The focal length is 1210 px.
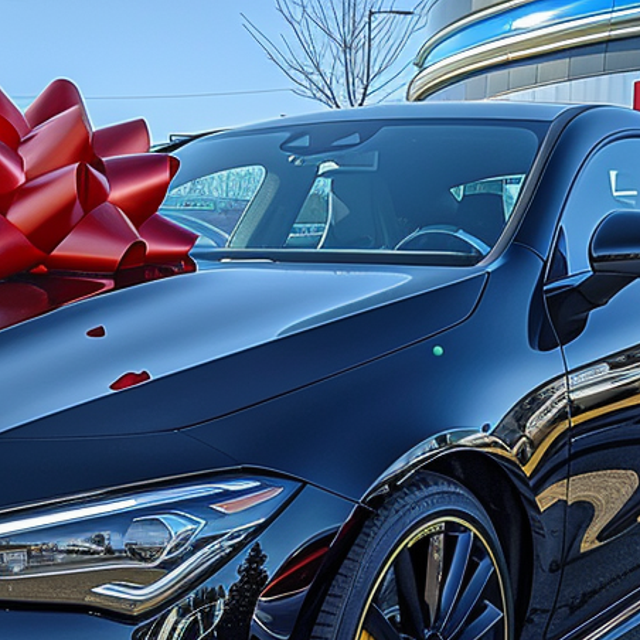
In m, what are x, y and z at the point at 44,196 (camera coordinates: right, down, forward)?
(-0.61, -0.28, 2.69)

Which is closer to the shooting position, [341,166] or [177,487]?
[177,487]

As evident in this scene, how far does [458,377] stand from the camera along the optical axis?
2.29 m

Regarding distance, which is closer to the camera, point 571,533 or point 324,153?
point 571,533

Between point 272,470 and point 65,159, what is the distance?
49.8 inches

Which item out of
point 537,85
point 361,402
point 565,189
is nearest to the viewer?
point 361,402

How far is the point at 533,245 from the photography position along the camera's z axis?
2722 millimetres

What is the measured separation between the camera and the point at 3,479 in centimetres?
169

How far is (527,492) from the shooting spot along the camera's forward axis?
2.45 m

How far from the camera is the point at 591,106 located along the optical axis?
10.7ft

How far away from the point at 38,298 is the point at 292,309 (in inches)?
21.4

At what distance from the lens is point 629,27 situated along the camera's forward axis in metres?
20.4

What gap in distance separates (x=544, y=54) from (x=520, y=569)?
20530 mm

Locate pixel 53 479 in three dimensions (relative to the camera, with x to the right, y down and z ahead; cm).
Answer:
(-38, 23, 170)

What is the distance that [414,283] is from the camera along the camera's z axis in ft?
8.14

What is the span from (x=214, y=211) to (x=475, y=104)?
81cm

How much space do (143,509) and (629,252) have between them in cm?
149

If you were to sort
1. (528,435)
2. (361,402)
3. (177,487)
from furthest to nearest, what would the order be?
1. (528,435)
2. (361,402)
3. (177,487)

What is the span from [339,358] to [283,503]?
1.17 ft

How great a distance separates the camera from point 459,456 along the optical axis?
2268 millimetres

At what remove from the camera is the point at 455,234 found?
2.84 metres

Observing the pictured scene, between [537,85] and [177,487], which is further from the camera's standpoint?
[537,85]

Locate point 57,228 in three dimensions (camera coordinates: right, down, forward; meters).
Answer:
(-0.59, -0.20, 2.69)
